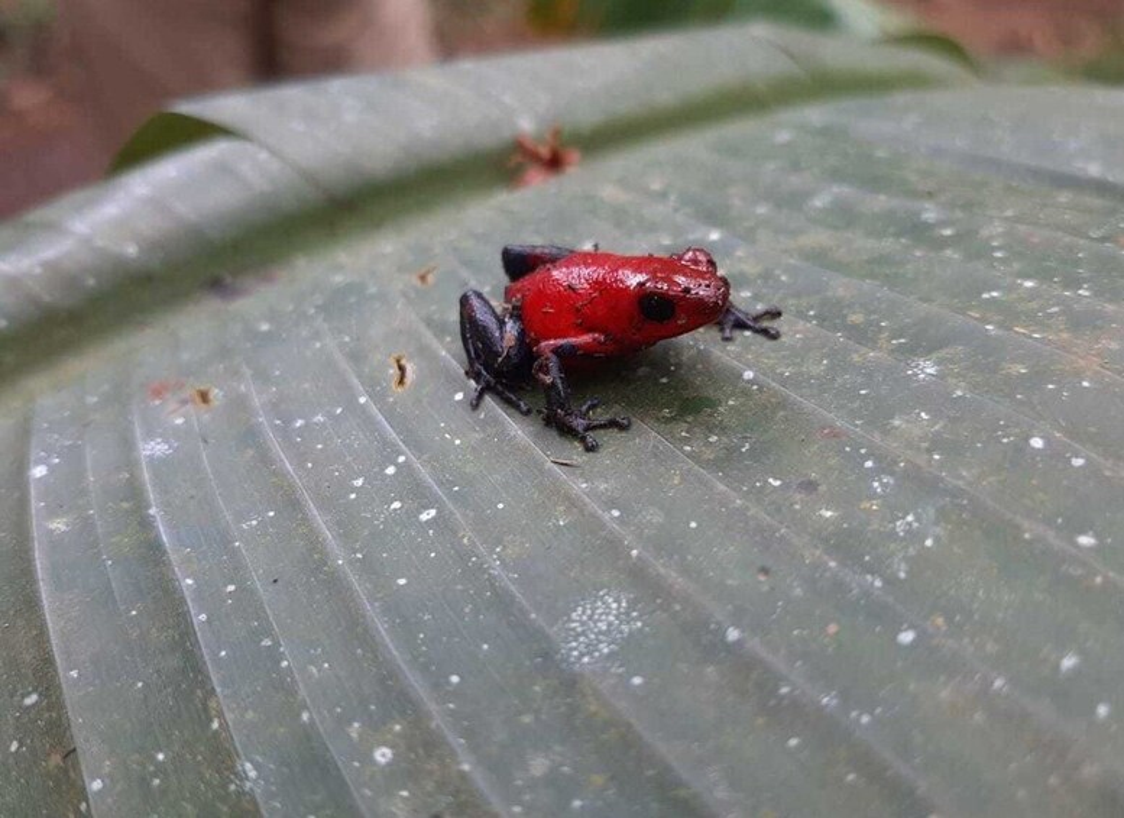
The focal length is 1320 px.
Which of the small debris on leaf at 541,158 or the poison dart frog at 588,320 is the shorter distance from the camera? poison dart frog
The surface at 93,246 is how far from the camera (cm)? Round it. 14
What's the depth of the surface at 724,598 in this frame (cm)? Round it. 10
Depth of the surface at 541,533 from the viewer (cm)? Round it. 11
